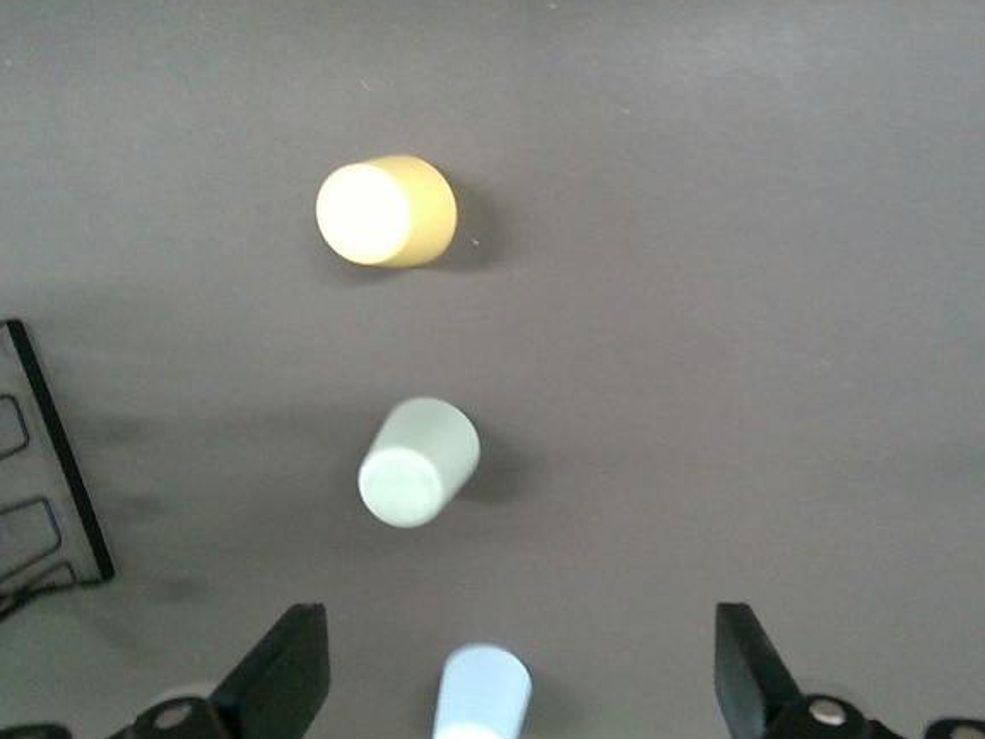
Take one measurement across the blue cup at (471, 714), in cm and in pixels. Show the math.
True size: about 6.7 cm
Endpoints: (437, 706), (520, 727)
Size in pixels = sqrt((520 - 437)^2 + (727 - 706)^2) = 86 px
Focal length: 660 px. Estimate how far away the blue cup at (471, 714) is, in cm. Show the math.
Distance = focal length * true size / size in pixels = 660 * 6.7 / 86 = 51.4 cm
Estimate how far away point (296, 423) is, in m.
0.51
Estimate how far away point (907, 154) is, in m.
0.44
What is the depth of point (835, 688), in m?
0.56
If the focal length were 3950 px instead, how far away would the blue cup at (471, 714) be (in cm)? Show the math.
Distance = focal length * true size / size in pixels = 3950 * 6.7 / 86 = 307.7 cm
